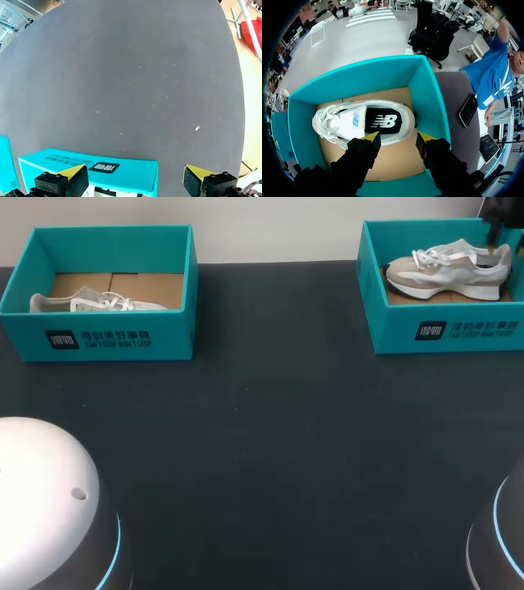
Measured from the camera, the spot at (60, 102) is 38.9 cm away.
From the camera's viewpoint, the farther of the spot at (65, 78) and the spot at (205, 150) is the spot at (65, 78).
Looking at the spot at (229, 143) and the spot at (109, 41), what sits nearer the lens is the spot at (229, 143).
The camera sees the spot at (74, 153) at a depth of 34.9 cm.
The range from the camera to the spot at (144, 84) is 32.5 cm.
The direct distance between the spot at (205, 150) and the spot at (74, 153) works out to 36.0 cm.
The distance of the spot at (109, 41) from the spot at (229, 143) is about 42.1 cm.
